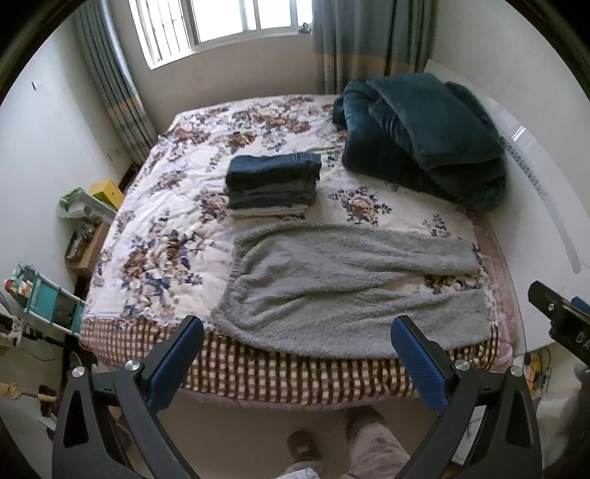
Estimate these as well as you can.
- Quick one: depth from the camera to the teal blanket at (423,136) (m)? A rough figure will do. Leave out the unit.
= 0.66
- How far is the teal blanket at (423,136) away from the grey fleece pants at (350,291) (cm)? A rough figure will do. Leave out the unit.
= 62
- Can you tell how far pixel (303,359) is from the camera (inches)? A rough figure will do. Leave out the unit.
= 22
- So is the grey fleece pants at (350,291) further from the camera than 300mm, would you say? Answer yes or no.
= yes
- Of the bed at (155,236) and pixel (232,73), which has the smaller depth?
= bed at (155,236)
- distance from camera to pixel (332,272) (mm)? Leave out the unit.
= 656
